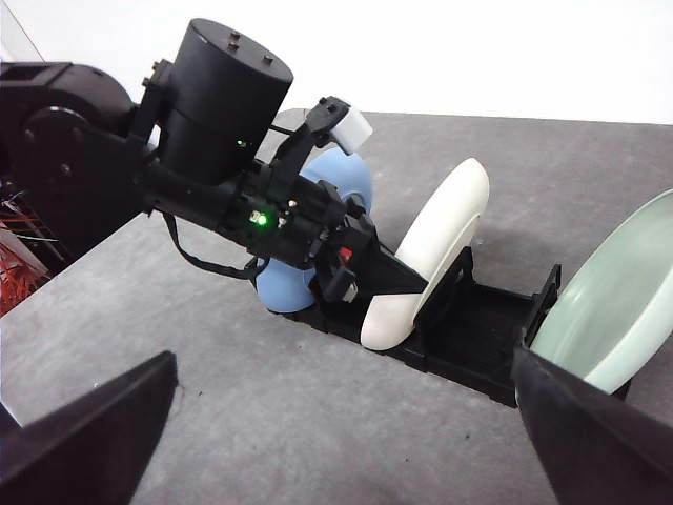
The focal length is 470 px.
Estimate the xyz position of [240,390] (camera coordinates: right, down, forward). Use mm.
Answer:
(-115, 152, 520)

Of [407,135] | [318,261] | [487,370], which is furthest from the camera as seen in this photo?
[407,135]

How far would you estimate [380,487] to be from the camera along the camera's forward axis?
400mm

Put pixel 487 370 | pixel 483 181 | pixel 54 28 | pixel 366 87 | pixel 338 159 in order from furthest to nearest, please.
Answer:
pixel 54 28 → pixel 366 87 → pixel 338 159 → pixel 487 370 → pixel 483 181

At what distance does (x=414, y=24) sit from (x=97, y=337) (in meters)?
0.682

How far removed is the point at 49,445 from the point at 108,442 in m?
0.013

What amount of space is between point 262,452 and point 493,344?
0.806 feet

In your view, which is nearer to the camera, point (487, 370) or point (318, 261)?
point (318, 261)

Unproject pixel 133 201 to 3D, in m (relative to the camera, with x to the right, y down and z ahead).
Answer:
(-0.139, -0.033, 0.313)

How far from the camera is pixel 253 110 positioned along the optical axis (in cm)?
27.9

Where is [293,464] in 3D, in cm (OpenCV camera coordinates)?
(-4.7, 19.5, 43.8)

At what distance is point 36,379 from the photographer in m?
0.647

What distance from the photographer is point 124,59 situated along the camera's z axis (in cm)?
143.9

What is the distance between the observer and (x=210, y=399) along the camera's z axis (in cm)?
52.5

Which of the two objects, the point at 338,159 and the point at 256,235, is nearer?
the point at 256,235

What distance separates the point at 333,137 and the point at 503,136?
0.512 meters

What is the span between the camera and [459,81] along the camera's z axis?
799 mm

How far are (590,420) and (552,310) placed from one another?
389 millimetres

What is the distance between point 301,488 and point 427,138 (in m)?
0.591

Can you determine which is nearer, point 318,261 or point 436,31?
point 318,261

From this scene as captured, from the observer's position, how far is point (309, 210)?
0.337 m

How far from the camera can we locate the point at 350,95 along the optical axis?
0.970 metres

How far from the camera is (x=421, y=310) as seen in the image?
42.0 centimetres
